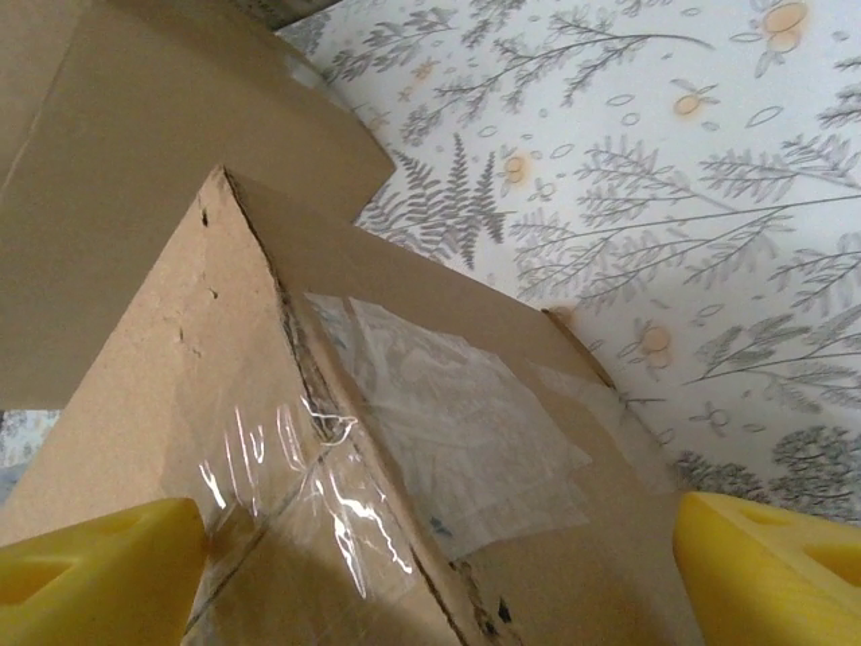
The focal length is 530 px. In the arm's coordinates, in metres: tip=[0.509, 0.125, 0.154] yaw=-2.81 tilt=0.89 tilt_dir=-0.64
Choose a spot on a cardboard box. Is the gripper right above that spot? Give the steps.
Cardboard box: pixel (249, 396)
Going straight down, the gripper lands at: (441, 522)
Gap right in the picture ≈ -0.019 m
Gap up in the picture ≈ 0.021 m
Picture right, in the arm's axes = (cos(yaw), sin(yaw)) = (cos(-2.81), sin(-2.81)) = (-0.946, -0.326)
Picture up, in the arm's axes = (-sin(yaw), cos(yaw)) = (0.326, -0.946)
Move = gap right × picture right + gap up × picture up = -0.019 × (-0.946, -0.326) + 0.021 × (0.326, -0.946) = (0.025, -0.014) m
New position = tip + move = (0.509, 0.125) + (0.025, -0.014) = (0.534, 0.111) m
Length of the move = √(0.025² + (-0.014)²) = 0.029 m
Lined up (within 0.02 m)? 0.029 ≥ 0.02, so no
